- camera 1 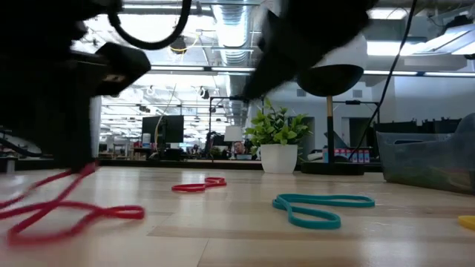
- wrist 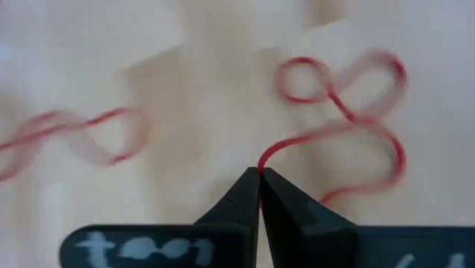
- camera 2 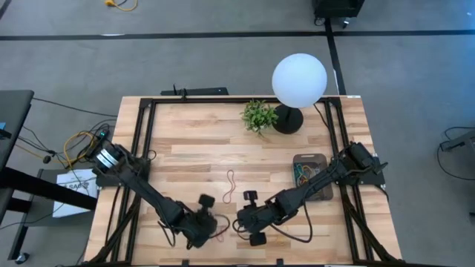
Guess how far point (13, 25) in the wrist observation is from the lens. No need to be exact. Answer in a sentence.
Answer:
From where the picture was taken, point (13, 25) in the wrist observation is about 195 millimetres away.
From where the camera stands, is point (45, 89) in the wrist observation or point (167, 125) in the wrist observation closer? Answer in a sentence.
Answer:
Of point (45, 89) in the wrist observation and point (167, 125) in the wrist observation, the one in front from the camera's view is point (167, 125) in the wrist observation.
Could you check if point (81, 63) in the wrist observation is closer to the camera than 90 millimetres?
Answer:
no
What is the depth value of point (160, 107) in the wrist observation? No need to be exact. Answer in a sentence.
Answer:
Relative to the camera, point (160, 107) in the wrist observation sits at a depth of 150 millimetres.
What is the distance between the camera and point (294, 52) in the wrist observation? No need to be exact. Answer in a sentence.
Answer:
The distance from the camera to point (294, 52) in the wrist observation is 131 millimetres.
